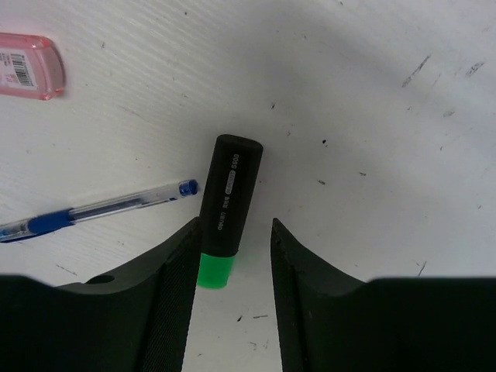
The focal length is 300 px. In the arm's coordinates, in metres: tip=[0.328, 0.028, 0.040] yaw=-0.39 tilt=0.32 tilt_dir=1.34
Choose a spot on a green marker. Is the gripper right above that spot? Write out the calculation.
Green marker: pixel (229, 178)
Spot straight below the gripper: (238, 202)
Error right in the picture ≈ -0.005 m
Error up in the picture ≈ 0.014 m
Picture right, in the arm's axes = (cos(yaw), sin(yaw)) = (cos(-0.39), sin(-0.39)) = (0.925, -0.380)
Picture up, in the arm's axes = (-sin(yaw), cos(yaw)) = (0.380, 0.925)
Move = error right × picture right + error up × picture up = -0.005 × (0.925, -0.380) + 0.014 × (0.380, 0.925) = (0.001, 0.015) m
Goal = tip + move = (0.328, 0.028) + (0.001, 0.015) = (0.329, 0.043) m
Distance to move = √(0.001² + 0.015²) = 0.015 m
Lined up (within 0.02 m)? 0.015 < 0.02, so yes
